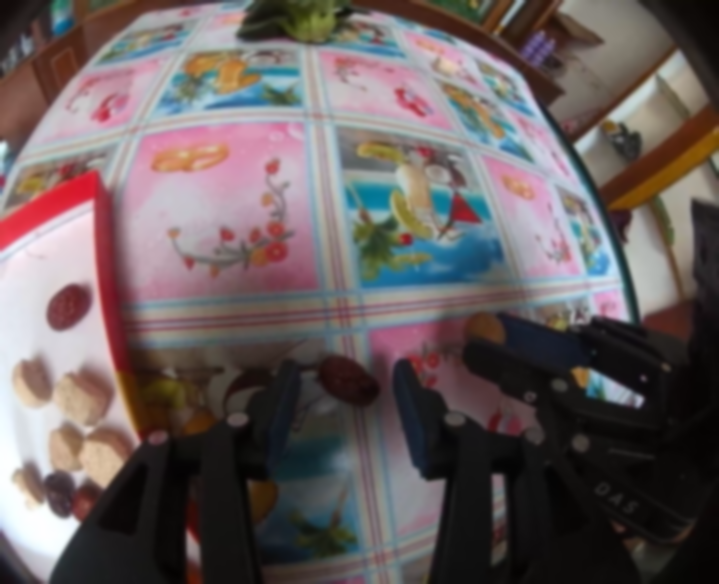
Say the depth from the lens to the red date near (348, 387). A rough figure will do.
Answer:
124mm
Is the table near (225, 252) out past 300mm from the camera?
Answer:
no
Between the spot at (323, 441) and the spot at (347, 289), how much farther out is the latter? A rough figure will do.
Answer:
26mm
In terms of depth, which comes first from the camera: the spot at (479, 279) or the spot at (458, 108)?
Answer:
the spot at (479, 279)
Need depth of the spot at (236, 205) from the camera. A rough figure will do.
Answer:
142mm
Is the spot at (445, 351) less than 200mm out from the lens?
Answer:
yes
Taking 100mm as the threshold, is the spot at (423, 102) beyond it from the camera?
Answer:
yes
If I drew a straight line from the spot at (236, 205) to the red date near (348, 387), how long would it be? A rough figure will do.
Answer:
115mm
